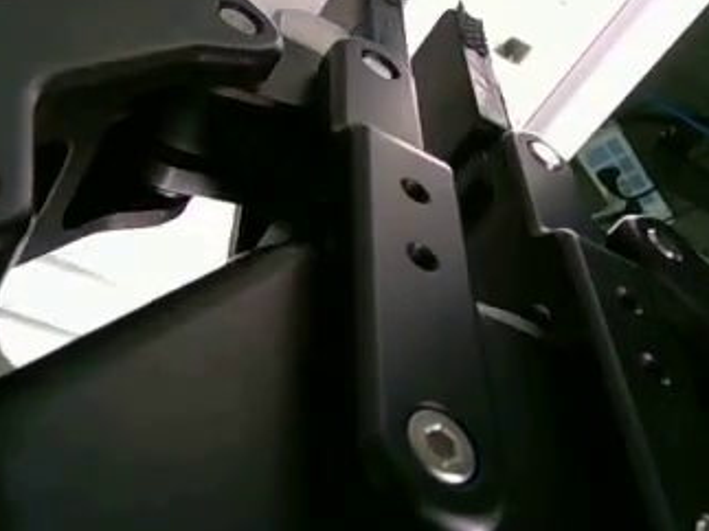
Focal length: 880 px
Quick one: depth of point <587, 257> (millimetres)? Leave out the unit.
107
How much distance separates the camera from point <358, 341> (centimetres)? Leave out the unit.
7.7
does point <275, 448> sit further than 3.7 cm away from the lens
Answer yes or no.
yes
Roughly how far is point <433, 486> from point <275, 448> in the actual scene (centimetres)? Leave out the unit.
1.3
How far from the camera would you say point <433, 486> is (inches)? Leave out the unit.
2.7
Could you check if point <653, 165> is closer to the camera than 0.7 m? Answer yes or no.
no
